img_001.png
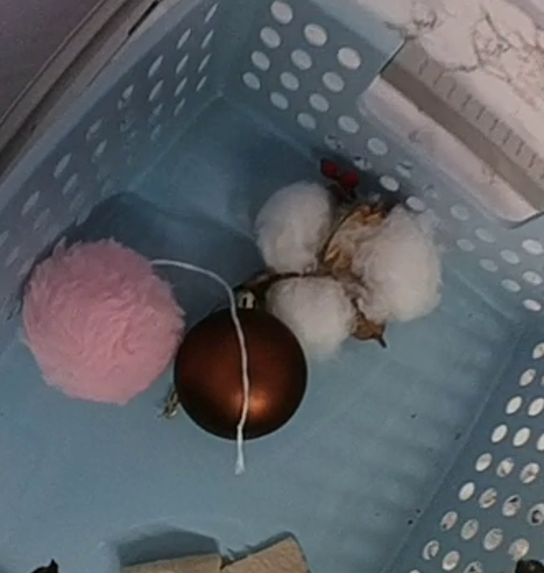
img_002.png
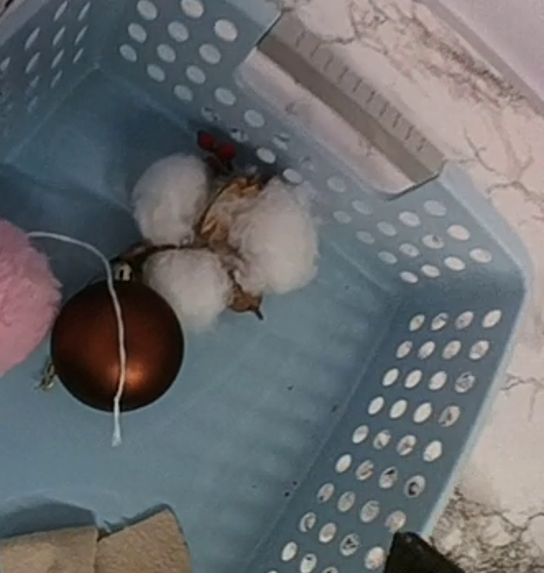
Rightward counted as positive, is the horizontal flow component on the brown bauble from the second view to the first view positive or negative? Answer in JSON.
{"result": "positive"}

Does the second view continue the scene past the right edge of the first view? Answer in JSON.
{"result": "yes"}

